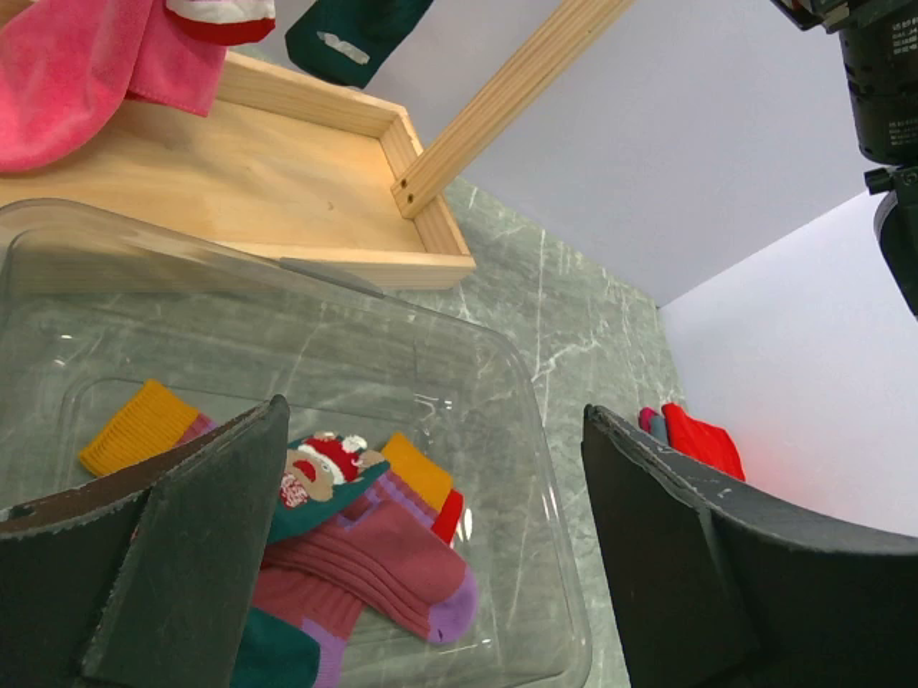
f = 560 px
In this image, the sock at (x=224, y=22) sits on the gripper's left.
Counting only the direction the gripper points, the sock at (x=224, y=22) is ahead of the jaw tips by 34.8 cm.
